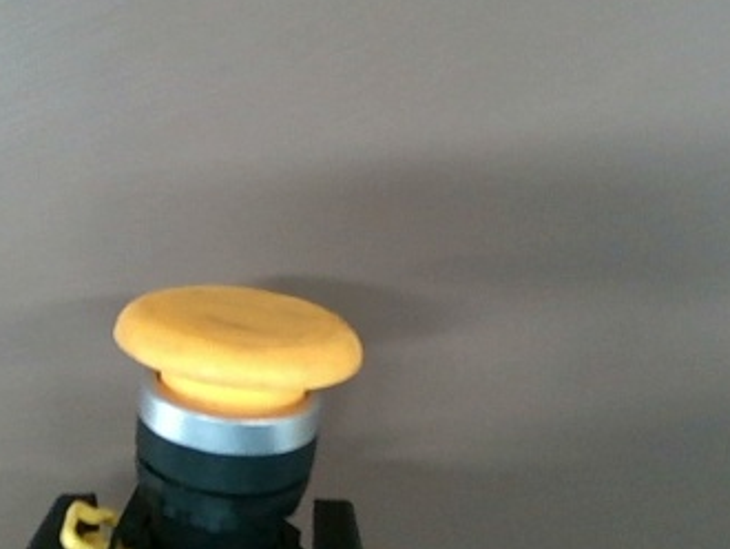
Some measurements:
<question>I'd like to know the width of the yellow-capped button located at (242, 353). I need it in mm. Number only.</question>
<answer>38</answer>
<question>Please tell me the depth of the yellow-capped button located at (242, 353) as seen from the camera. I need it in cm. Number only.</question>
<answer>12.5</answer>
